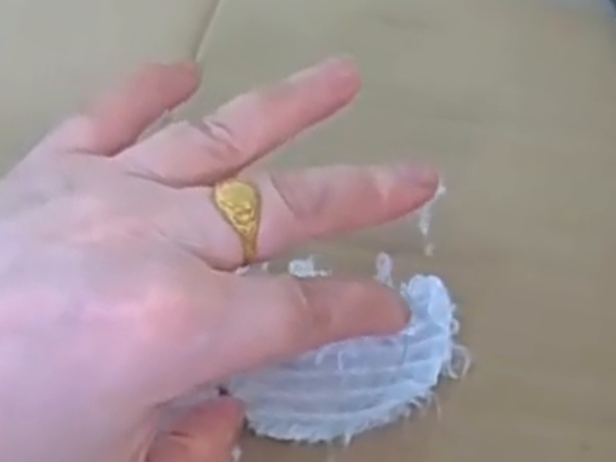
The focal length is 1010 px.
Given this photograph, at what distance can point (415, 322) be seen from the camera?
27.8cm

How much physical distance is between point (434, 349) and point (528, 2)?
14.4cm

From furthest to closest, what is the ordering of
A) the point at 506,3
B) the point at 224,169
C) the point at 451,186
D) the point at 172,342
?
the point at 506,3 > the point at 451,186 > the point at 224,169 > the point at 172,342

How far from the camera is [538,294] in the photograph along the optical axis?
0.281m

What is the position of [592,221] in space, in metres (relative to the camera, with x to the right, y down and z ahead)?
(0.085, -0.003, 0.294)

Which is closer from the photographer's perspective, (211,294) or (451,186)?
(211,294)

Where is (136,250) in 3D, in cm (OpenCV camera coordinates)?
(-3.7, 0.4, 22.7)

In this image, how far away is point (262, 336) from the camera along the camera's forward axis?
0.233m

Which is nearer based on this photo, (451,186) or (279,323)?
(279,323)

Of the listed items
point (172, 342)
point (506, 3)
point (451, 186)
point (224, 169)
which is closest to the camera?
point (172, 342)

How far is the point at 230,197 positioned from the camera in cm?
24.2

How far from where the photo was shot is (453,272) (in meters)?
0.286

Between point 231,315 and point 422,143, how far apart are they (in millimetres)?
115

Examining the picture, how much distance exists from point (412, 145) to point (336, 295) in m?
0.084

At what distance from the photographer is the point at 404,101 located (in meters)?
0.330

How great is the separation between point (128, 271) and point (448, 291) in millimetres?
97

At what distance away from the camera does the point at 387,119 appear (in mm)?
324

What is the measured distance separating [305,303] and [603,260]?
9.6 cm

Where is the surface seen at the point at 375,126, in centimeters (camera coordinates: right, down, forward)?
(2.2, -3.3, 32.2)

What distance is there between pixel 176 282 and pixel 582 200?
5.37 inches

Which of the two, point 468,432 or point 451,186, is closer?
point 468,432

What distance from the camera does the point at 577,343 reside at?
0.270 m

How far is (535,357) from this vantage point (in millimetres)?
269
